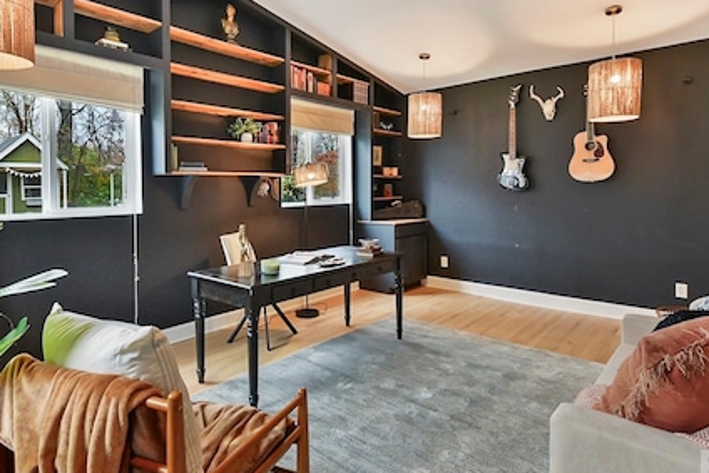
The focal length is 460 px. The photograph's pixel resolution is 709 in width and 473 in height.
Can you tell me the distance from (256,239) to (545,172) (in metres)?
3.00

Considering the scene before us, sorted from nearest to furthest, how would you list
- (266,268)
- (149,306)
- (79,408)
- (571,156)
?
(79,408) → (266,268) → (149,306) → (571,156)

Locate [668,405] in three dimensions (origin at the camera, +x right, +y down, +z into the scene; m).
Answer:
(0.86, 0.46, 1.36)

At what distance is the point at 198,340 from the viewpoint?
9.93 ft

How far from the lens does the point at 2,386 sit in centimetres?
123

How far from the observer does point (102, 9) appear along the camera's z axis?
2.94m

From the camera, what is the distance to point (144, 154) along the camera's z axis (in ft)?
11.3

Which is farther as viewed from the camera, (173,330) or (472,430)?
(173,330)

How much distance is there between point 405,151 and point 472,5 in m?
2.49

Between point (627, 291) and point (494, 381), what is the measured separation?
7.19ft

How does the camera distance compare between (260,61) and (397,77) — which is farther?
(397,77)

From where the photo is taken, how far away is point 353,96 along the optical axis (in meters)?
5.09

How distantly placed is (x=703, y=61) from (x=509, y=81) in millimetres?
1644

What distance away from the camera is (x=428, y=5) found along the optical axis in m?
3.53

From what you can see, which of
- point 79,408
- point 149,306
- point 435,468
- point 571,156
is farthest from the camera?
point 571,156

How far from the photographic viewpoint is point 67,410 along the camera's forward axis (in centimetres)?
113

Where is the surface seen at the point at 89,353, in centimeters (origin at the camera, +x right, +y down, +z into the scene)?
(-72, 31, 126)

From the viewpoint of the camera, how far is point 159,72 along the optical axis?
327 centimetres

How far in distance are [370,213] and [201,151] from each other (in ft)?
7.42

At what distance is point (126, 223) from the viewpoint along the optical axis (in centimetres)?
343

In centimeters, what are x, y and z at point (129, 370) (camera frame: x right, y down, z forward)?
(-58, 34, 121)

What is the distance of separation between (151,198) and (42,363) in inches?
98.7

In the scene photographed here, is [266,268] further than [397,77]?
No
